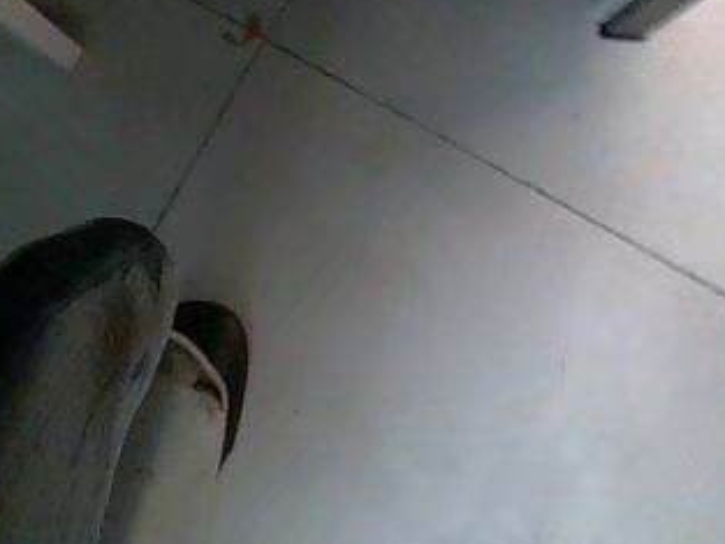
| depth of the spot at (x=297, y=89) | 0.65 metres |
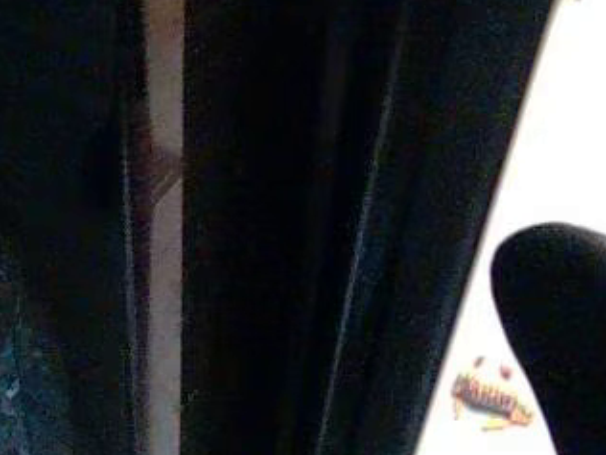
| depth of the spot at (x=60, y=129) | 0.09 metres |
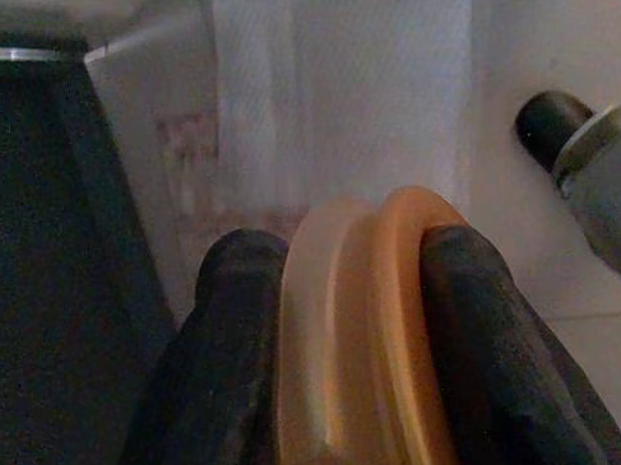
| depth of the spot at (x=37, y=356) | 0.57 metres |
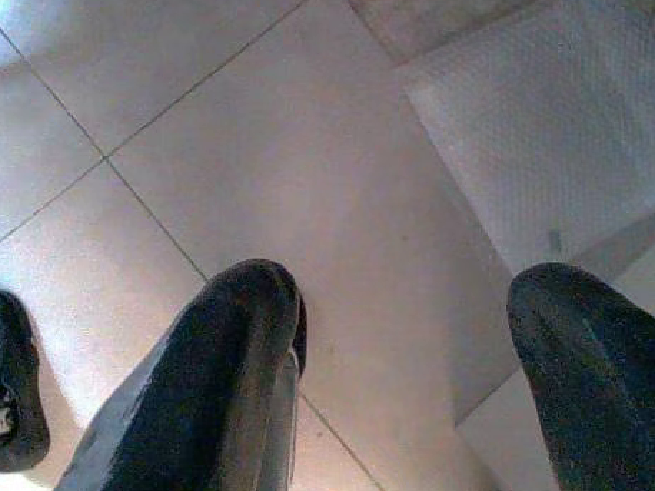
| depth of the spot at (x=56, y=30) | 0.64 metres |
